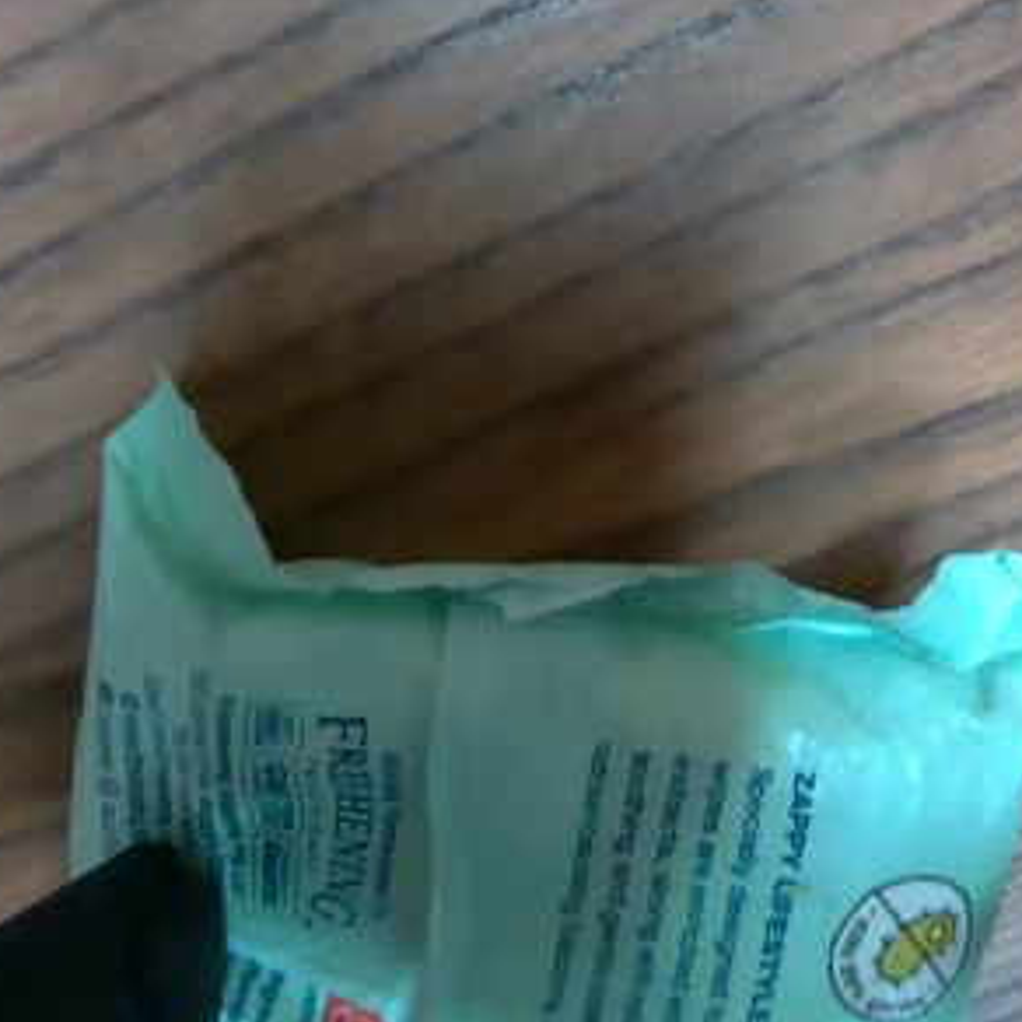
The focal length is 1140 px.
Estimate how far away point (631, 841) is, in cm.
8.5
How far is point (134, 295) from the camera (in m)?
0.097
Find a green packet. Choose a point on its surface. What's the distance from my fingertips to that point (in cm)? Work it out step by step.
Where the fingertips would meet: pixel (612, 912), depth ~ 9.5 cm
Green packet: pixel (593, 806), depth ~ 8.5 cm
Forward = object depth - fingertip depth = 8.5 - 9.5 = -1.0 cm
Right of the fingertips ~ -0.1 cm
Down from the fingertips ~ -1.2 cm
Total distance = sqrt(forward**2 + right**2 + down**2) = sqrt((-1.0)**2 + (-0.1)**2 + (-1.2)**2) = 1.6 cm
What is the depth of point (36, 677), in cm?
10.3
